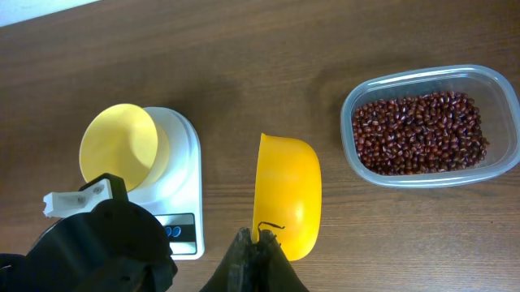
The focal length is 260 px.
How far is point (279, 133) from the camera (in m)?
0.376
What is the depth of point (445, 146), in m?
0.282
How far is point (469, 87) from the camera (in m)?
0.282
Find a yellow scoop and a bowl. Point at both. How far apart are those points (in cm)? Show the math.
Yellow scoop: pixel (288, 187), depth ~ 11.2 cm
Bowl: pixel (472, 79), depth ~ 27.2 cm
Gap in the image plane ~ 22.7 cm
Depth gap = 27.2 - 11.2 = 16.0 cm
Total distance = sqrt(gap in the image plane**2 + depth gap**2) = sqrt(22.7**2 + 16.0**2) = 27.8 cm
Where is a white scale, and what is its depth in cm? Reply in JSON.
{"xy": [171, 198], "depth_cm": 36.8}
